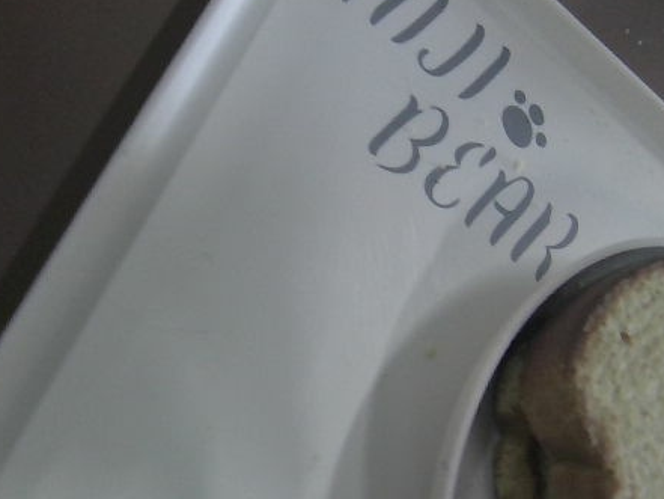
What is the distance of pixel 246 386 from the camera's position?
0.623 feet

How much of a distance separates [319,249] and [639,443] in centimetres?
10.2

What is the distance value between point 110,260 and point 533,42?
6.72 inches

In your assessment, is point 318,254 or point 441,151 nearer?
point 318,254

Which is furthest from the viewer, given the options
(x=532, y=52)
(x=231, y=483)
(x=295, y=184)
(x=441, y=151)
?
(x=532, y=52)

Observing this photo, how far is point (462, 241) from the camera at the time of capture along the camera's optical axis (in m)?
0.232

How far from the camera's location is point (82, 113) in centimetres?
18.0

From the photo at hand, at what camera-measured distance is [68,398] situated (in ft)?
0.550

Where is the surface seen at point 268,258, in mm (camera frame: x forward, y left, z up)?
(199, 18, -3)

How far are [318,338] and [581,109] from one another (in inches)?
5.44

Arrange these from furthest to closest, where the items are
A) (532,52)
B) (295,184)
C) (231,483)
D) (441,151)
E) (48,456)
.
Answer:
(532,52)
(441,151)
(295,184)
(231,483)
(48,456)

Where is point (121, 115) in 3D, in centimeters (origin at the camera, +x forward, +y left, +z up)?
(18.5, 5.6, 3.6)

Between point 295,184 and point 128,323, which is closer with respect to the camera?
point 128,323

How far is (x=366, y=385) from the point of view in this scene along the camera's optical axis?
0.682 ft

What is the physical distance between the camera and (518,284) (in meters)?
0.240

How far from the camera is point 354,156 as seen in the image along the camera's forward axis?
21.7 cm

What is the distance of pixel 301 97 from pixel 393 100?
3.3cm

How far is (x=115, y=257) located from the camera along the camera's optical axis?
178mm

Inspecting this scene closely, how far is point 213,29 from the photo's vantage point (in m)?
0.200

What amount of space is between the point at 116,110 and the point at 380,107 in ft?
0.271

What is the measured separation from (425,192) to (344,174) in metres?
0.030

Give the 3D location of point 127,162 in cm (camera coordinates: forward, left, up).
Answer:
(18.3, 5.4, 2.3)

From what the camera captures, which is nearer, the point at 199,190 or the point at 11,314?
the point at 11,314
